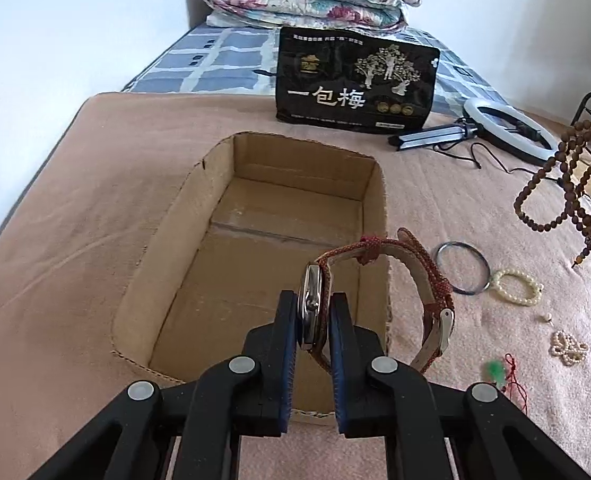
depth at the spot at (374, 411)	6.5 cm
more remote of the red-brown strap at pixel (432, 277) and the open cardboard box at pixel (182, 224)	the open cardboard box
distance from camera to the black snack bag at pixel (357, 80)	42.2 cm
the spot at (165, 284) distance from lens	24.9 cm
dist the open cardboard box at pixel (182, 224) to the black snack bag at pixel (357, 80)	31.9 cm
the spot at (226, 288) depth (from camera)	27.9 cm
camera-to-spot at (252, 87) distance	56.6 cm
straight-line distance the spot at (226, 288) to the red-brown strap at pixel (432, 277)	20.2 cm
